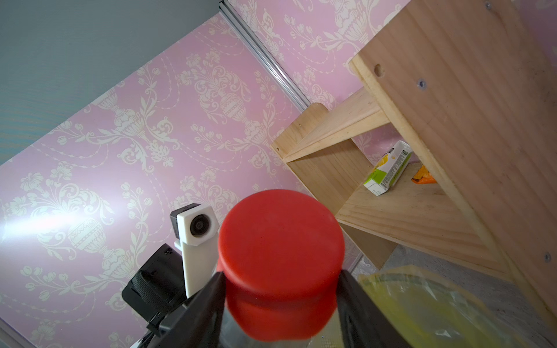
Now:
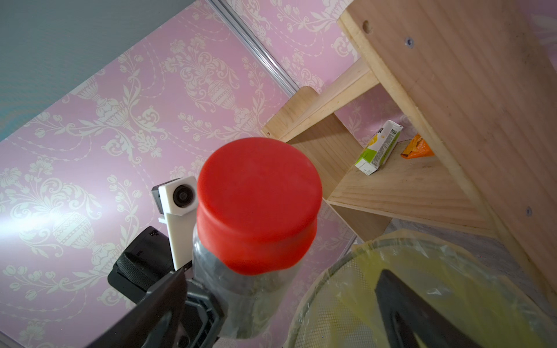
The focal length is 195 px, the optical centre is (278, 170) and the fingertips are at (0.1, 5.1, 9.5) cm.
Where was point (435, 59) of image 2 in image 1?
[448, 99]
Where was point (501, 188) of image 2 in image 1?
[516, 232]
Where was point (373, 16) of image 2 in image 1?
[385, 59]
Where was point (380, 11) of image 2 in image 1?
[393, 54]
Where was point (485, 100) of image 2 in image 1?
[501, 140]
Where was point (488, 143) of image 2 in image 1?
[503, 185]
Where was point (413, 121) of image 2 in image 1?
[424, 161]
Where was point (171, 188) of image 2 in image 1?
[189, 219]
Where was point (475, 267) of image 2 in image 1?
[487, 321]
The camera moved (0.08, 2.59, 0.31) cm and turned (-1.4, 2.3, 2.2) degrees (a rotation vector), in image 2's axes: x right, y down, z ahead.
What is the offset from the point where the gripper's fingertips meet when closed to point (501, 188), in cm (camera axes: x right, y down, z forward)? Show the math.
Same point in image 1: (516, 232)
Lens distortion: small, but non-square pixels can throw off triangulation
Depth by eye ≈ 19.8 cm
Right of the camera = (x − centre x) × depth / focal length = (501 − 278) × 19.8 / 195 = 22.6 cm
Down from the camera = (y − centre y) × depth / focal length = (188 − 170) × 19.8 / 195 = 1.8 cm
From the fingertips = (right, down, depth) − fingertips = (22.6, 1.8, 19.8) − (0.1, 5.1, 9.5) = (22.5, -3.3, 10.3) cm
Would the fingertips close on that exact spot? no
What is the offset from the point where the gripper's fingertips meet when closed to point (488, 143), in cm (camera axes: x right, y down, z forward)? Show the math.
Same point in image 1: (503, 185)
Lens distortion: small, but non-square pixels can throw off triangulation
Depth by eye ≈ 19.7 cm
Right of the camera = (x − centre x) × depth / focal length = (488 − 278) × 19.7 / 195 = 21.2 cm
Down from the camera = (y − centre y) × depth / focal length = (143 − 170) × 19.7 / 195 = -2.7 cm
From the fingertips = (right, down, depth) − fingertips = (21.2, -2.7, 19.7) − (0.1, 5.1, 9.5) = (21.1, -7.8, 10.2) cm
Would the fingertips close on that exact spot? no
